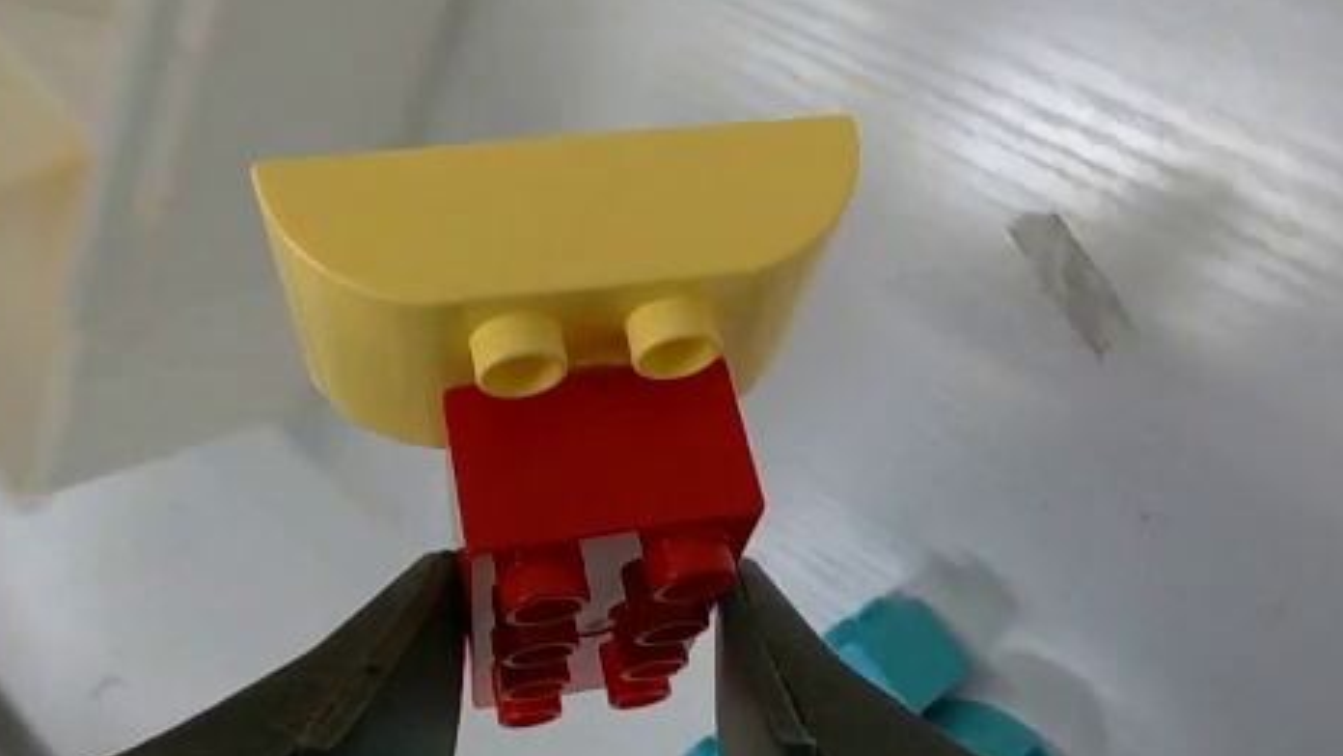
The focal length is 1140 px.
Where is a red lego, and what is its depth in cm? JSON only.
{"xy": [612, 490], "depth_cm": 11.7}
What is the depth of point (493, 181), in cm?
11.4
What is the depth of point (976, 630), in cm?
24.2
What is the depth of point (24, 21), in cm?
33.5
